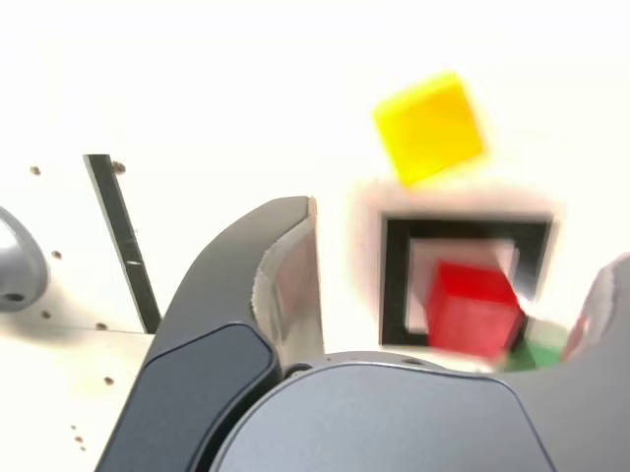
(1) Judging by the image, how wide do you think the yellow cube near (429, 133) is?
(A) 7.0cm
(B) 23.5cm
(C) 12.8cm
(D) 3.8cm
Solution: D
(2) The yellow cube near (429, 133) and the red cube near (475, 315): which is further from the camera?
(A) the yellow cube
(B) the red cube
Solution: B
